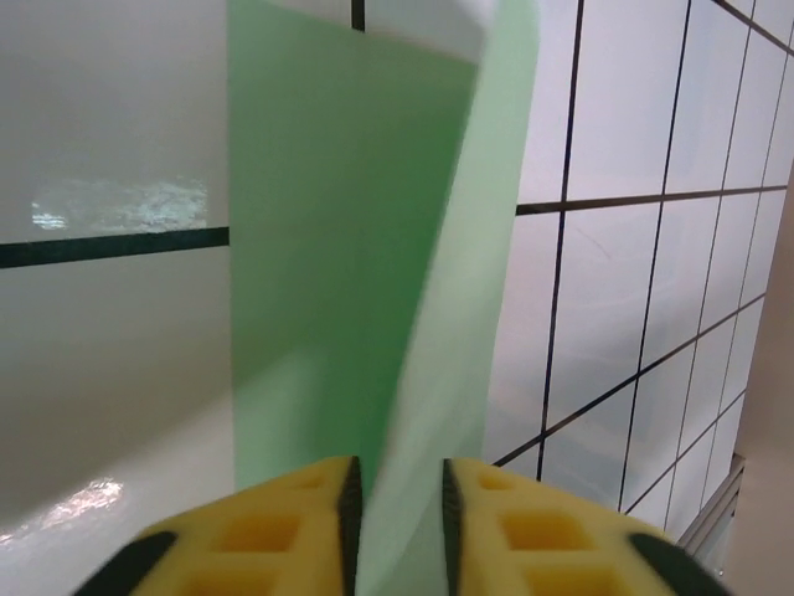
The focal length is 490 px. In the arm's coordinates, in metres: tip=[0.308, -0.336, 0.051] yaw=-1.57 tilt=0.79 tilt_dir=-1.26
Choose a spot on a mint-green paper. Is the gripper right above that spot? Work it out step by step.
Mint-green paper: pixel (374, 189)
Spot straight below the gripper: (286, 409)
Offset right in the image ≈ 0.028 m
Offset up in the image ≈ 0.054 m
Image right, in the arm's axes = (cos(yaw), sin(yaw)) = (cos(-1.57), sin(-1.57)) = (0.001, -1.000)
Image up, in the arm's axes = (-sin(yaw), cos(yaw)) = (1.000, 0.001)
Move = offset right × image right + offset up × image up = 0.028 × (0.001, -1.000) + 0.054 × (1.000, 0.001) = (0.054, -0.028) m
New position = tip + move = (0.308, -0.336) + (0.054, -0.028) = (0.362, -0.364) m
Length of the move = √(0.054² + (-0.028)²) = 0.061 m
Lined up (within 0.02 m)? 0.061 ≥ 0.02, so no
